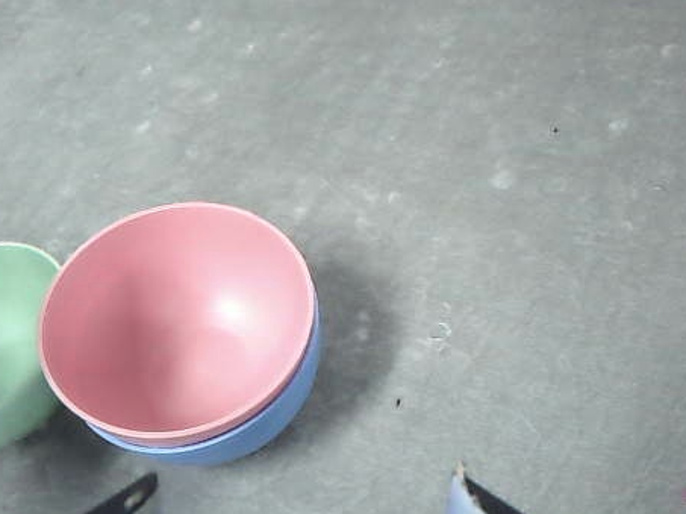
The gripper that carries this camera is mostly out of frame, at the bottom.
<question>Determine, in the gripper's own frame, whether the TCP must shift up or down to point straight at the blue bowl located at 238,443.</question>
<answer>down</answer>
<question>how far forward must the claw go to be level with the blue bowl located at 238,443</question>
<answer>7.8 inches</answer>
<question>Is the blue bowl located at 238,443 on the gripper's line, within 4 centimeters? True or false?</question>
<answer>false</answer>
